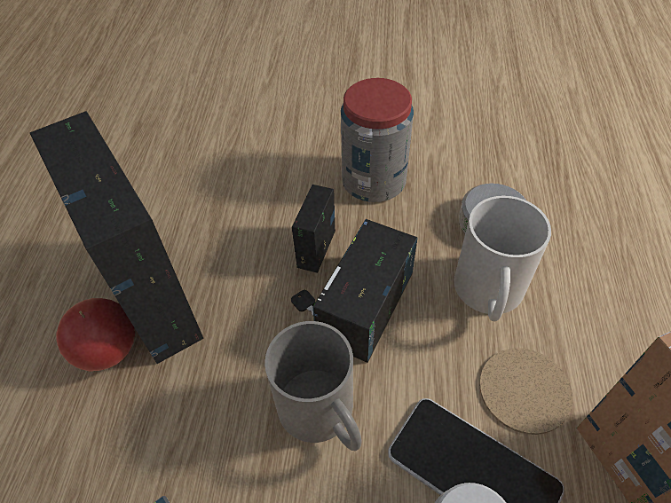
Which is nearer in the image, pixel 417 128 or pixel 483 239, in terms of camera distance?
pixel 483 239

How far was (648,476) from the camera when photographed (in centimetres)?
48.8

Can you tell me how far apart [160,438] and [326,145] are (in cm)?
46.5

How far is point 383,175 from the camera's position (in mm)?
717

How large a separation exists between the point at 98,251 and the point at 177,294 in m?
0.111

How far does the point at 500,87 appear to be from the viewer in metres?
0.907

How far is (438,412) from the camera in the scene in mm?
577

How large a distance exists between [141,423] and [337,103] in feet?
1.819

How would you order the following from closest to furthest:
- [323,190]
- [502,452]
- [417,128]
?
[502,452] → [323,190] → [417,128]

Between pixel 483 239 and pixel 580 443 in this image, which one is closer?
pixel 580 443

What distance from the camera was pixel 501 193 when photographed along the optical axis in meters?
0.721

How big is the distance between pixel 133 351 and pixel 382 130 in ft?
1.253

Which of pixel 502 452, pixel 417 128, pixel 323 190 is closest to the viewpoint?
pixel 502 452

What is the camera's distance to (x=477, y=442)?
558mm

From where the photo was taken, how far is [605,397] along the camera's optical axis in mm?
507

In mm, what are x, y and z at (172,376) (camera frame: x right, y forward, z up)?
(-178, 617, -137)

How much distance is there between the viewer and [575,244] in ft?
2.339

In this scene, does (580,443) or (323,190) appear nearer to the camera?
(580,443)

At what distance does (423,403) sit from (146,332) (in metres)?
0.294

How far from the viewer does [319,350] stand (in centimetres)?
57.5

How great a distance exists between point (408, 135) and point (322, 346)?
0.288 meters

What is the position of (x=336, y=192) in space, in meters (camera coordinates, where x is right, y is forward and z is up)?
(0.002, 0.777, 0.082)

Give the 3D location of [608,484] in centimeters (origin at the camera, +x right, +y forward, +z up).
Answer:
(26.0, 54.0, -22.2)
